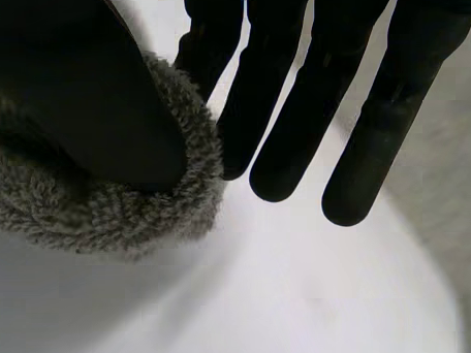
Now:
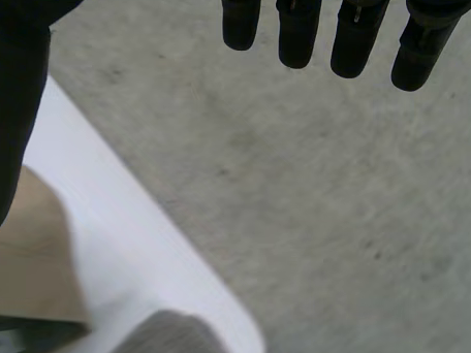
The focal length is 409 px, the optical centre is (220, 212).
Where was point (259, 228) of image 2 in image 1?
[470, 191]
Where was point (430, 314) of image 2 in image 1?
out of view
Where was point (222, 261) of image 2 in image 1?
[423, 220]
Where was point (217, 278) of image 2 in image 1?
[416, 235]
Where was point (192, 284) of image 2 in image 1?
[401, 238]
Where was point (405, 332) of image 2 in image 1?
out of view
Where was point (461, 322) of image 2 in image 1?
out of view
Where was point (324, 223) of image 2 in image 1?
out of view
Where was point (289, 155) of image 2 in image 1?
out of view
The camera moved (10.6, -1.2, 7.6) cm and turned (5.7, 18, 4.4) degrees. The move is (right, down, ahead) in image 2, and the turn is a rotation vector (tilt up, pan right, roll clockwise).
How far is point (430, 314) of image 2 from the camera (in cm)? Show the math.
Same point in image 1: out of view, so can't triangulate
Depth by eye ~ 59.5 cm
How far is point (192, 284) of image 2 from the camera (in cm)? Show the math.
Same point in image 1: (401, 238)
Lens distortion: small
With the camera's turn undone = (401, 238) rotated by (-5.7, -18, -4.4) degrees = (266, 267)
Parallax in x = 266 - 192 = 74 px
Pixels from centre = 266 - 220 = 46 px
Depth = (focal length * move right - pixels from centre * move ahead) / parallax = (409 * 10.6 - 46 * 7.6) / 74 = (4335.4 - 349.6) / 74 = 3985.8 / 74 = 53.9 cm
